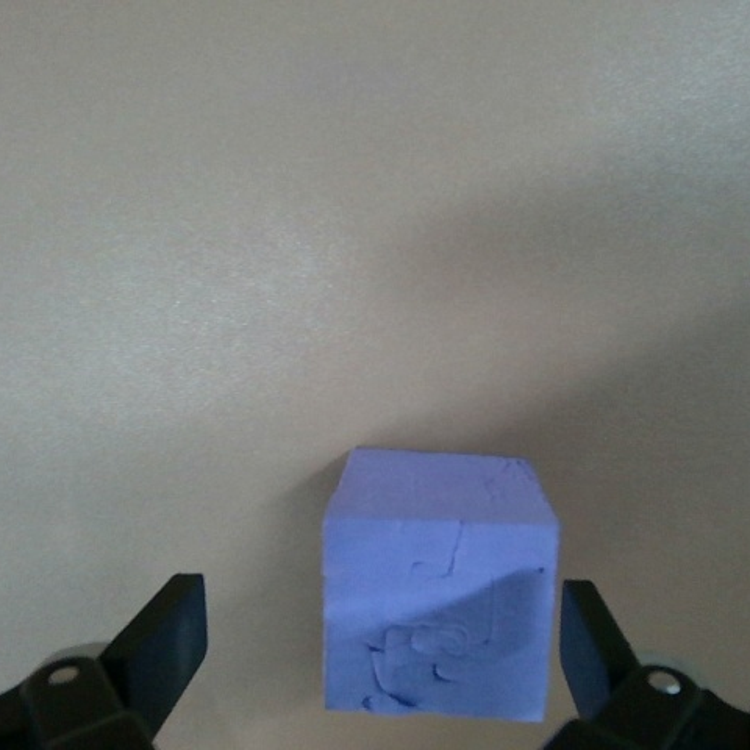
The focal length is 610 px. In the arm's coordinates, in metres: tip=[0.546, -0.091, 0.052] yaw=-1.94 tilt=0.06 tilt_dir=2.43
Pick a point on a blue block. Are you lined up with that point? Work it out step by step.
Blue block: pixel (439, 539)
Going straight down, the gripper lands at: (384, 610)
Error right in the image ~ 0.015 m
Error up in the image ~ 0.021 m
Image right, in the arm's axes = (cos(yaw), sin(yaw)) = (cos(-1.94), sin(-1.94)) = (-0.361, -0.933)
Image up, in the arm's axes = (-sin(yaw), cos(yaw)) = (0.933, -0.361)
Move = error right * image right + error up * image up = 0.015 * (-0.361, -0.933) + 0.021 * (0.933, -0.361) = (0.014, -0.022) m
Target = tip + move = (0.546, -0.091) + (0.014, -0.022) = (0.560, -0.113) m
Length of the move = sqrt(0.014**2 + (-0.022)**2) = 0.026 m
Lined up (within 0.02 m)? 0.026 >= 0.02, so no
